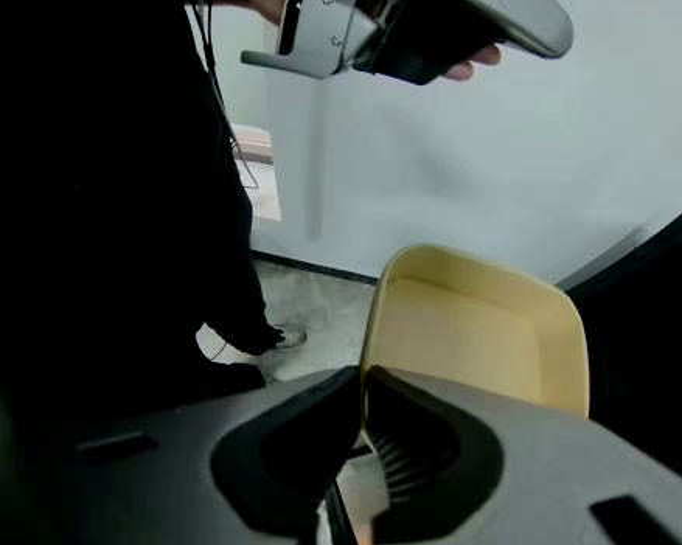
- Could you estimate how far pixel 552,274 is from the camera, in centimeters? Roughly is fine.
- About 66 cm.
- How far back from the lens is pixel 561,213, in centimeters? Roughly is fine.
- About 55 cm.
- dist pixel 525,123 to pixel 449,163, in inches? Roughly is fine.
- About 8 in.
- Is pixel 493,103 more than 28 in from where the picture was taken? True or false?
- False.
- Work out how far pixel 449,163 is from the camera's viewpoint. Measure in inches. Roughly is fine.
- About 21 in.
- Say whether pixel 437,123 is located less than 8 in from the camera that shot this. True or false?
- False.
